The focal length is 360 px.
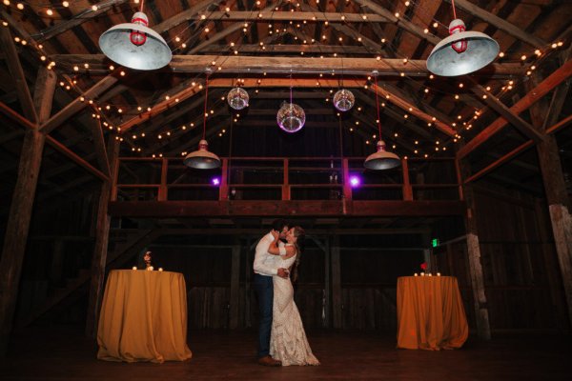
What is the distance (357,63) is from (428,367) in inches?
168

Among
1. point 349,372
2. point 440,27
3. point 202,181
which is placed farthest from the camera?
point 202,181

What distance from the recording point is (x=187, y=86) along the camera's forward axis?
760cm

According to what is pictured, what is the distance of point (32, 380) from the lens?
3.13m

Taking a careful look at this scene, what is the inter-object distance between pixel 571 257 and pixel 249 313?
735cm

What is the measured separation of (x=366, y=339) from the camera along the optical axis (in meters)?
6.54

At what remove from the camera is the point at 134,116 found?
7664 mm

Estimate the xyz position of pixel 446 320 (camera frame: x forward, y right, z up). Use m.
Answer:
(5.21, 2.30, -1.87)

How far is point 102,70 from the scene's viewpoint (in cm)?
575

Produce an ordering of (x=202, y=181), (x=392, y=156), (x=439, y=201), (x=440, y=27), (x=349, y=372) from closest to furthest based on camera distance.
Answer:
(x=349, y=372)
(x=392, y=156)
(x=440, y=27)
(x=439, y=201)
(x=202, y=181)

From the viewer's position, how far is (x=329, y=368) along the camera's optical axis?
368 centimetres

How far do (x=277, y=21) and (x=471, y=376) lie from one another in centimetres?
716

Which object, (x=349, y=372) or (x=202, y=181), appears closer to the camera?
(x=349, y=372)

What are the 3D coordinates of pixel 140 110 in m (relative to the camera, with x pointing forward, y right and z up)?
(7.55, -3.02, 1.68)

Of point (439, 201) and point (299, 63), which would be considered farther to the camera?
point (439, 201)

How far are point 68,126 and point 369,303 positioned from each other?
28.0ft

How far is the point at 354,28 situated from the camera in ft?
23.9

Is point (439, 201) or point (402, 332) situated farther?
point (439, 201)

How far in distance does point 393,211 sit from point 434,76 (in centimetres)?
256

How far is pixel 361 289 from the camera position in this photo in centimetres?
1017

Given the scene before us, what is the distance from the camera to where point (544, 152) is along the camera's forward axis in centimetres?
539

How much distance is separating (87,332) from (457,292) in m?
6.32

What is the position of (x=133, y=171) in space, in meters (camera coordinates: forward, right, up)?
(10.32, -4.32, 0.53)
